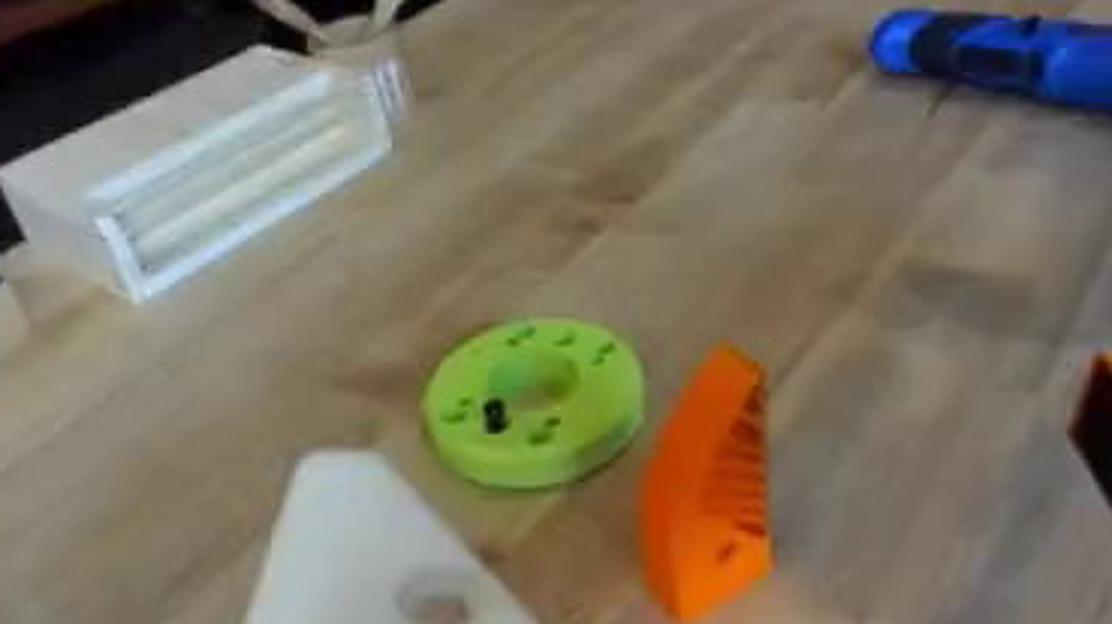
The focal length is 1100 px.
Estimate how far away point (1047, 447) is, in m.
0.411
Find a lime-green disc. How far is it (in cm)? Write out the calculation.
Position in the image: (534, 396)
Edge pixels: (423, 403), (643, 403)
Span in pixels = 643 - 423 = 220 px
True span ≈ 9.0 cm
Distance from the camera = focal length * true span / span in pixels = 1100 * 9.0 / 220 = 45.0 cm
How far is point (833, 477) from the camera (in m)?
0.413
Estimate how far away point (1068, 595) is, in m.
0.358
